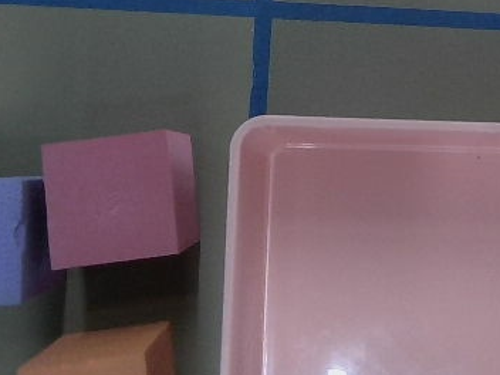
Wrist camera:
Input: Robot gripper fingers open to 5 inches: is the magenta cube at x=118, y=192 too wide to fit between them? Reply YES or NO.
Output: NO
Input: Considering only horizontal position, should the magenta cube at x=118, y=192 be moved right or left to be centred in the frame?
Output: right
